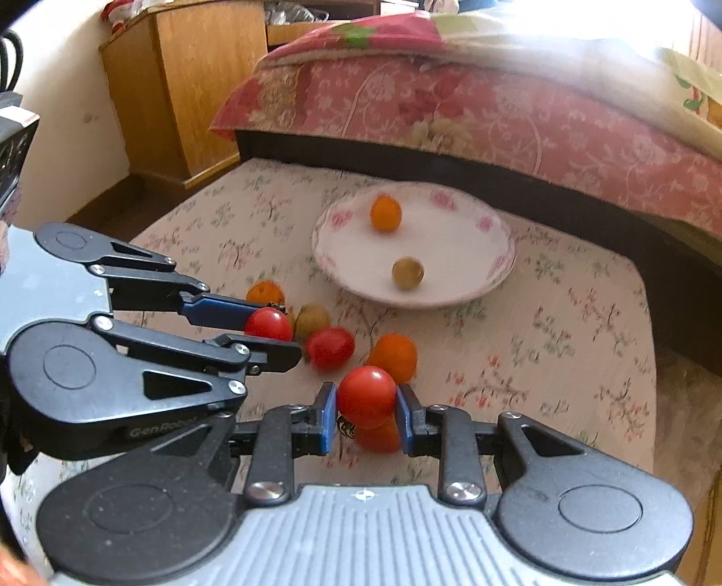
If someone denied that the big red tomato @ (367, 391) is nearer the camera than the orange fruit @ (395, 353), would they be wrong or right? wrong
If you set aside whichever of the orange fruit @ (395, 353) and the big red tomato @ (367, 391) is farther from the camera, is the big red tomato @ (367, 391) what remains? yes
If a tape measure were stretched from the orange fruit @ (395, 353) to the large dark tomato @ (266, 322), which way would it unroll in the image, right or left? left
If someone pokes the right side of the orange fruit @ (395, 353) from the camera's perspective, does it slide closer or farther with respect to the large dark tomato @ (266, 322)? closer
